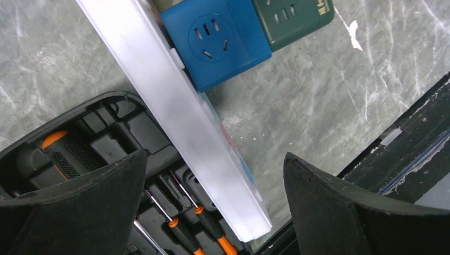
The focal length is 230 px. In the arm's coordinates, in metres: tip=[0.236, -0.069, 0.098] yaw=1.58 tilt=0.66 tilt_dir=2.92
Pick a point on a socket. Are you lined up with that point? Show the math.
Socket: pixel (291, 18)
Spot straight below the gripper: (212, 149)
Gap right in the image ≈ 0.060 m
Gap up in the image ≈ 0.090 m
Image right, in the arm's axes = (cos(yaw), sin(yaw)) = (cos(1.58), sin(1.58)) = (-0.009, 1.000)
Image up, in the arm's axes = (-sin(yaw), cos(yaw)) = (-1.000, -0.009)
Move = gap right · image right + gap up · image up = 0.060 · (-0.009, 1.000) + 0.090 · (-1.000, -0.009) = (-0.091, 0.059) m
Goal = tip + move = (0.236, -0.069) + (-0.091, 0.059) = (0.145, -0.010) m
Distance to move = √((-0.091)² + 0.059²) = 0.108 m
Lined up (within 0.02 m)? 0.108 ≥ 0.02, so no
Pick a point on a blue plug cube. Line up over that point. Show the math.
Blue plug cube: pixel (213, 26)
Spot straight below the gripper: (212, 149)
Gap right in the image ≈ 0.002 m
Gap up in the image ≈ 0.082 m
Image right, in the arm's axes = (cos(yaw), sin(yaw)) = (cos(1.58), sin(1.58)) = (-0.009, 1.000)
Image up, in the arm's axes = (-sin(yaw), cos(yaw)) = (-1.000, -0.009)
Move = gap right · image right + gap up · image up = 0.002 · (-0.009, 1.000) + 0.082 · (-1.000, -0.009) = (-0.082, 0.001) m
Goal = tip + move = (0.236, -0.069) + (-0.082, 0.001) = (0.154, -0.068) m
Distance to move = √((-0.082)² + 0.001²) = 0.082 m
Already lined up (within 0.02 m)? 0.082 ≥ 0.02, so no
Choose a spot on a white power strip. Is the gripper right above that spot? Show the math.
White power strip: pixel (122, 19)
Spot straight below the gripper: (212, 149)
Gap right in the image ≈ -0.052 m
Gap up in the image ≈ 0.081 m
Image right, in the arm's axes = (cos(yaw), sin(yaw)) = (cos(1.58), sin(1.58)) = (-0.009, 1.000)
Image up, in the arm's axes = (-sin(yaw), cos(yaw)) = (-1.000, -0.009)
Move = gap right · image right + gap up · image up = -0.052 · (-0.009, 1.000) + 0.081 · (-1.000, -0.009) = (-0.081, -0.053) m
Goal = tip + move = (0.236, -0.069) + (-0.081, -0.053) = (0.155, -0.122) m
Distance to move = √((-0.081)² + (-0.053)²) = 0.097 m
Lined up (within 0.02 m)? 0.097 ≥ 0.02, so no
